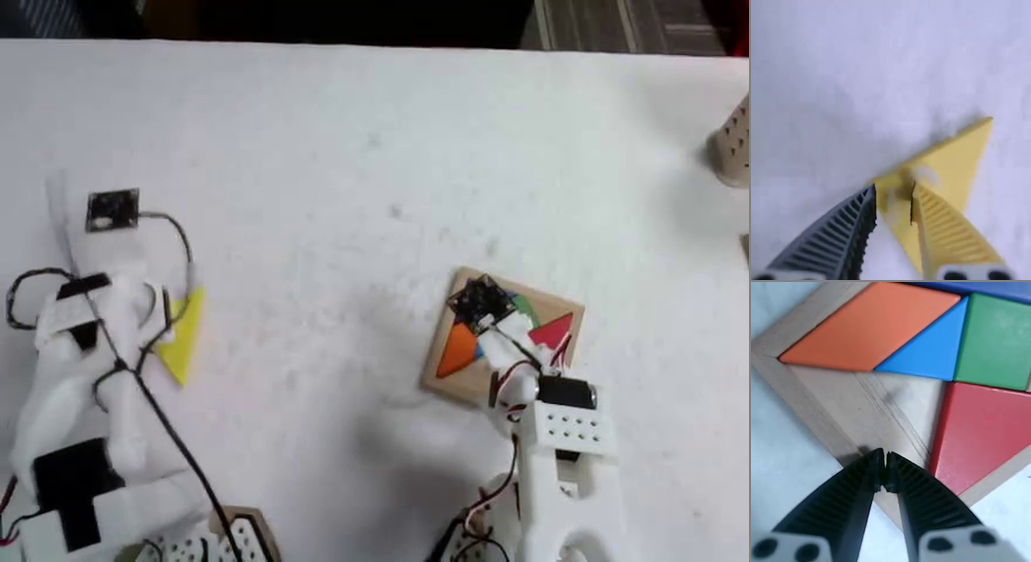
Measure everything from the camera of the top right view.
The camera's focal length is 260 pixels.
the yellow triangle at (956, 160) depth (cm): 11.9
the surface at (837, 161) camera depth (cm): 12.9
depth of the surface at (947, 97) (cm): 12.0
